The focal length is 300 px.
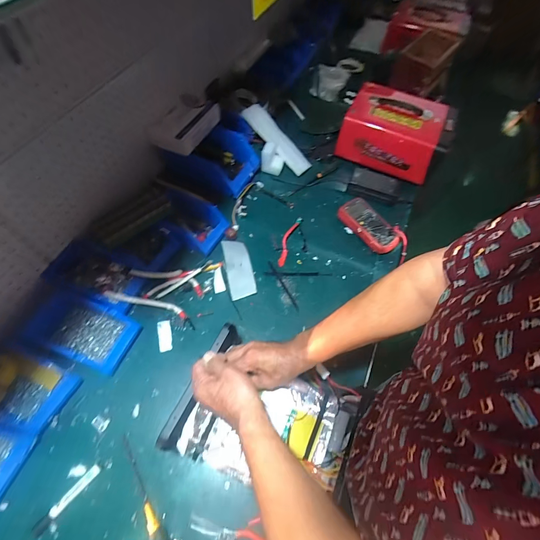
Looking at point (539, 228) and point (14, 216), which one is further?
point (14, 216)

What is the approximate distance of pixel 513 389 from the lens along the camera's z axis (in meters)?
0.18

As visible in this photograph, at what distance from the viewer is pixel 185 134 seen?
796 millimetres

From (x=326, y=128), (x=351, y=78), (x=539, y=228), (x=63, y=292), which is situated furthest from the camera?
(x=351, y=78)

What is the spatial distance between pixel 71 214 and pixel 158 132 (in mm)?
293

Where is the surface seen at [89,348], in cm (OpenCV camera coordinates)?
(-38.1, 16.5, 63.9)

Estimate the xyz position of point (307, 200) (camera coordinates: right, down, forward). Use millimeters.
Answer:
(114, -211, 923)

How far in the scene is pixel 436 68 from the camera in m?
1.02

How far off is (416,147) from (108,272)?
893 mm

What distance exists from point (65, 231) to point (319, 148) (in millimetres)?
765

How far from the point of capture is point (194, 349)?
2.237 ft

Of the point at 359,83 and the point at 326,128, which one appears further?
the point at 359,83

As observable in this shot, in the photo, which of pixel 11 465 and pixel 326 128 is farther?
pixel 326 128

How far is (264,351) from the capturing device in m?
0.49

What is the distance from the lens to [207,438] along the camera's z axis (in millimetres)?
524

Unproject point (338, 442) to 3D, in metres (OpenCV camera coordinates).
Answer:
(0.118, 0.300, 0.527)

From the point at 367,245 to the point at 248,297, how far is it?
1.180 feet

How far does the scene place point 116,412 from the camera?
23.83 inches

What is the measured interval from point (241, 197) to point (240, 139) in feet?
0.56

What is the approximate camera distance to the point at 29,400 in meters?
0.57

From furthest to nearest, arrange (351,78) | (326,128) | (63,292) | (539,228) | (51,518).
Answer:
(351,78) → (326,128) → (63,292) → (51,518) → (539,228)

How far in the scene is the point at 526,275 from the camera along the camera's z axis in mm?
221

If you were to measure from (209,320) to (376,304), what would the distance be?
1.357ft
